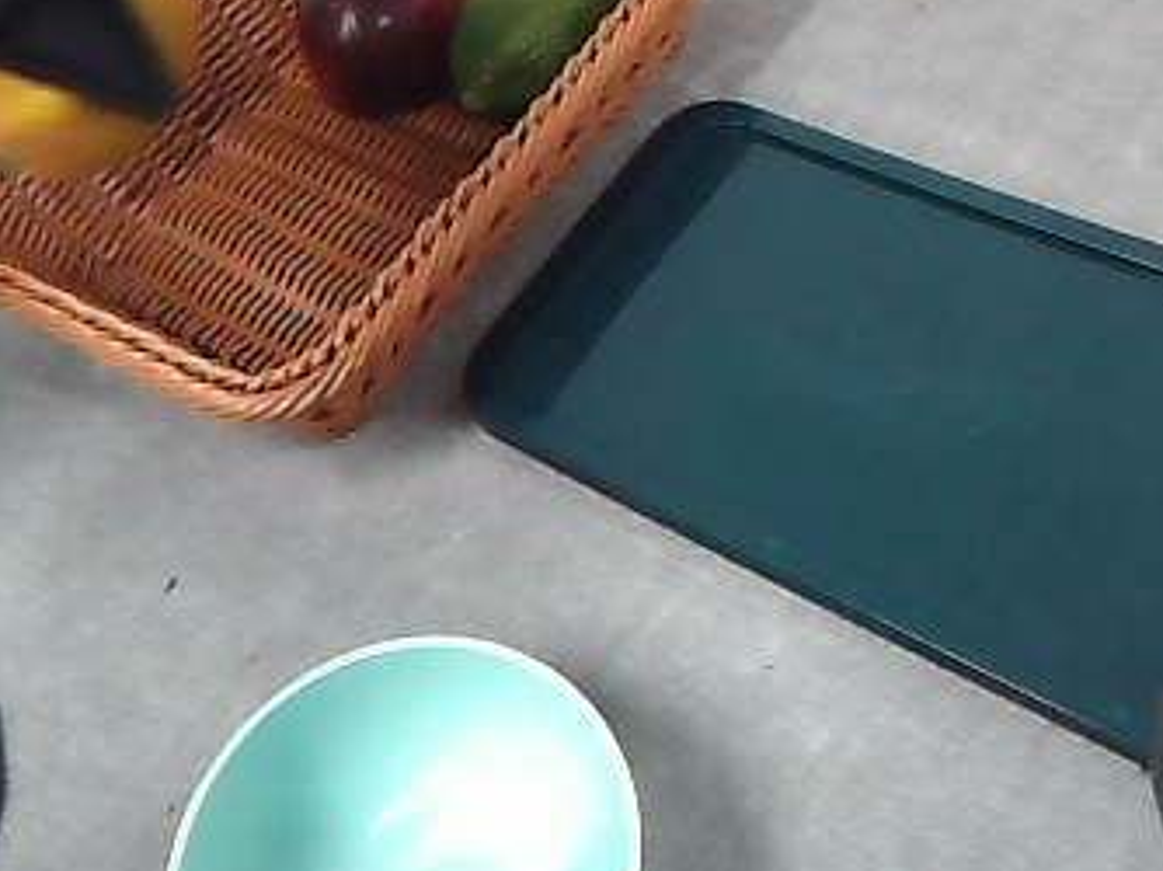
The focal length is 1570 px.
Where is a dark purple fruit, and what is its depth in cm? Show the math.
Location: (377, 29)
Edge pixels: (301, 33), (447, 33)
Size in pixels = 447 - 301 = 146 px
True size: about 5.4 cm
Distance from the camera = focal length * true size / size in pixels = 1570 * 5.4 / 146 = 58.1 cm
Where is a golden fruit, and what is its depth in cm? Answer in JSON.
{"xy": [50, 130], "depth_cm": 46.2}
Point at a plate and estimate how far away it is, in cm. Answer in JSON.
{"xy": [955, 402], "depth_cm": 49.0}
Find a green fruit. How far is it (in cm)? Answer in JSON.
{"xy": [537, 19], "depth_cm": 55.3}
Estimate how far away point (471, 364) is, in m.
0.537
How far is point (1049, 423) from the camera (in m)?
0.479
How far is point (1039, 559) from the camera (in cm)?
45.3
